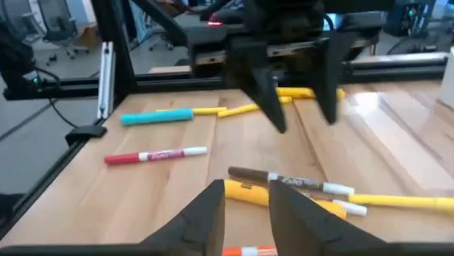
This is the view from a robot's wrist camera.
Q1. Horizontal position check: is the pink marker @ (166,154) right or left of the yellow marker @ (241,111) in the image?
A1. left

Q2. Find the pink marker @ (166,154) in the image. Is the orange marker @ (238,254) to the right or left of it?
A2. right

Q3. Toward the orange marker @ (238,254) in the image: is the pink marker @ (166,154) moved up or down?
A3. down

Q4. Looking at the orange marker @ (238,254), would the yellow marker @ (241,111) have to come closer to the camera or go farther from it to end up there?
A4. closer

Q5. Assuming the yellow marker @ (241,111) stays put, should the pink marker @ (166,154) be carried down or up in the picture to reach it?
A5. up

Q6. Would the fingertips end up beyond the pink marker @ (166,154) if the gripper moved forward exactly 50 cm?
A6. yes

